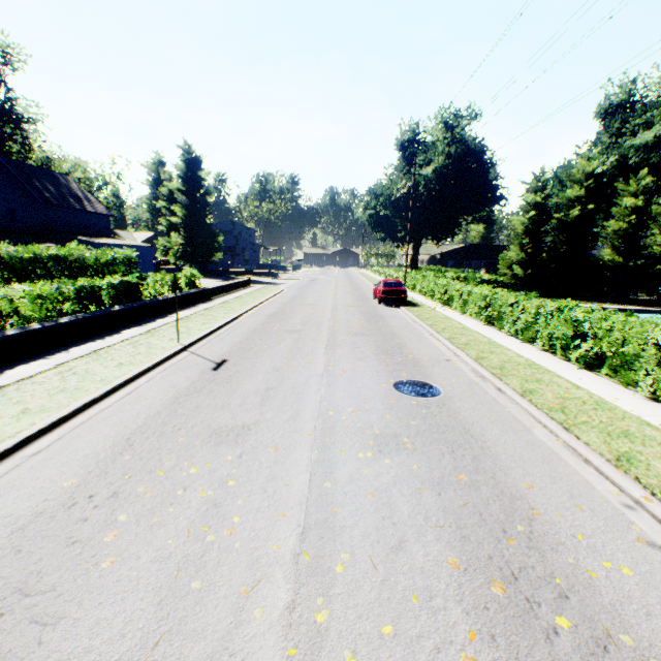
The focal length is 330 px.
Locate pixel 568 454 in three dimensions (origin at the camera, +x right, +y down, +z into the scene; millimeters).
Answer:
(3911, 2045, 5430)

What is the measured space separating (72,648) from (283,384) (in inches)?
216

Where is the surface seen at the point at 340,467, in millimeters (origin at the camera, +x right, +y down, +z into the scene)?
(143, 1994, 4816)

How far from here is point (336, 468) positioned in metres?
4.79

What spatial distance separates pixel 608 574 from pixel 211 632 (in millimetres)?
3810

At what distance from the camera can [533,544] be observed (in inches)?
143

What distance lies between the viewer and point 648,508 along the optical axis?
167 inches

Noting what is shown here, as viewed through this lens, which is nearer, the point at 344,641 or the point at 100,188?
the point at 344,641

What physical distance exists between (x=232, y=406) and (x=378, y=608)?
4.49 m

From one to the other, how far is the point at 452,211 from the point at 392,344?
4322 centimetres

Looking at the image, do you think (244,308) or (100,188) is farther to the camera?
(100,188)

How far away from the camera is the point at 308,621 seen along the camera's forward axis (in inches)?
109

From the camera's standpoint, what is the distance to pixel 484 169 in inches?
1889

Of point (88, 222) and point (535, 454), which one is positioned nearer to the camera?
point (535, 454)

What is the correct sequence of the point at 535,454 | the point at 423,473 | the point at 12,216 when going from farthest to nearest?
the point at 12,216 → the point at 535,454 → the point at 423,473

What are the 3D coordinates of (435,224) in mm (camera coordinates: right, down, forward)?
(15582, -15735, 49125)

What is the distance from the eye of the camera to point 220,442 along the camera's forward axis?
209 inches

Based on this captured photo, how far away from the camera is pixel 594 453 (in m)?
5.27

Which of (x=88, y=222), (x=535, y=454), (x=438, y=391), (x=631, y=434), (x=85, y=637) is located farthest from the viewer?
(x=88, y=222)

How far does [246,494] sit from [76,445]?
118 inches

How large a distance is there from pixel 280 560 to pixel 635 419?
732 centimetres

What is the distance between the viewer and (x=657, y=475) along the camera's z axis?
4781 millimetres

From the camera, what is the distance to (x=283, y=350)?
418 inches
